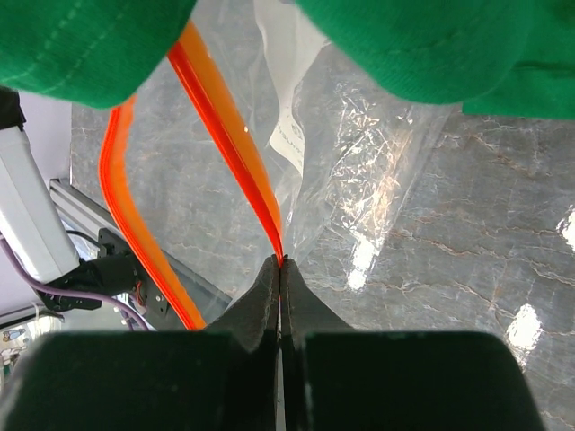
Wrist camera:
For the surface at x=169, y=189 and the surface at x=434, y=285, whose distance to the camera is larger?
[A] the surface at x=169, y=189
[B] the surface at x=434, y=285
A
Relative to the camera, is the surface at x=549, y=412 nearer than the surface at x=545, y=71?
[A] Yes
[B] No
B
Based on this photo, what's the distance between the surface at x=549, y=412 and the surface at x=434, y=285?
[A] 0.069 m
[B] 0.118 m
B
